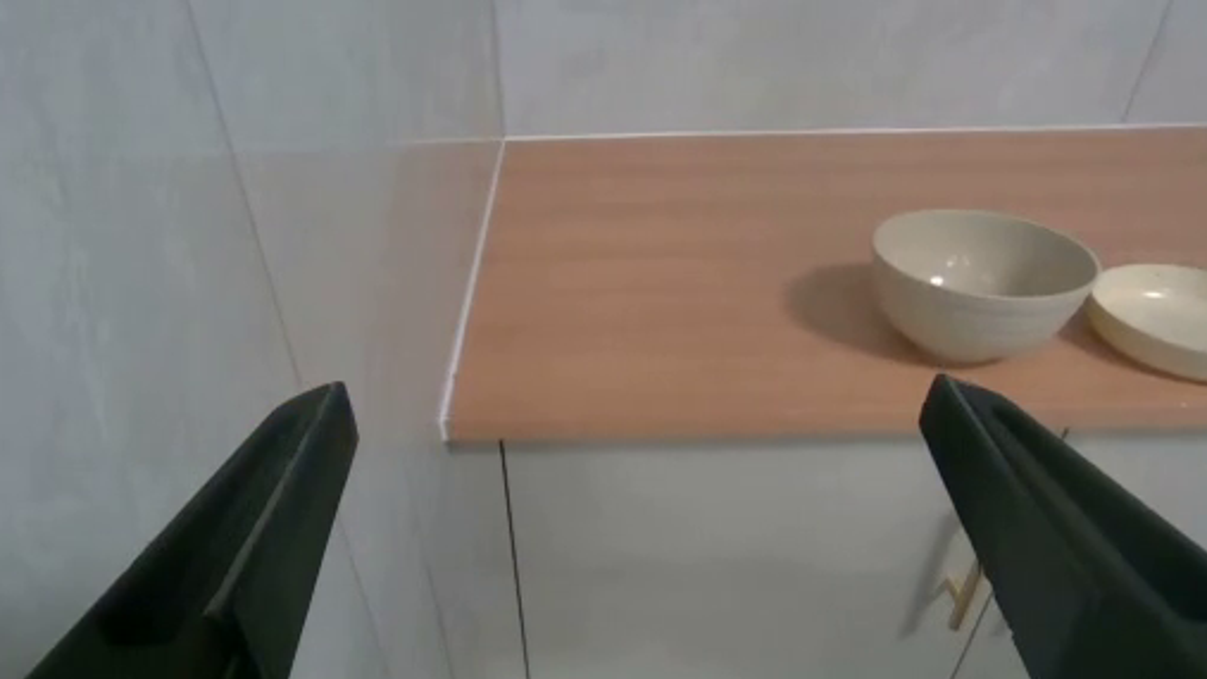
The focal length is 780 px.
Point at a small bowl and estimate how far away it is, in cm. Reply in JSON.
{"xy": [982, 275], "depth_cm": 57.5}
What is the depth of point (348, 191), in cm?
32.5
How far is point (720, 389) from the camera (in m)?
0.50
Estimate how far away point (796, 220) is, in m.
0.74
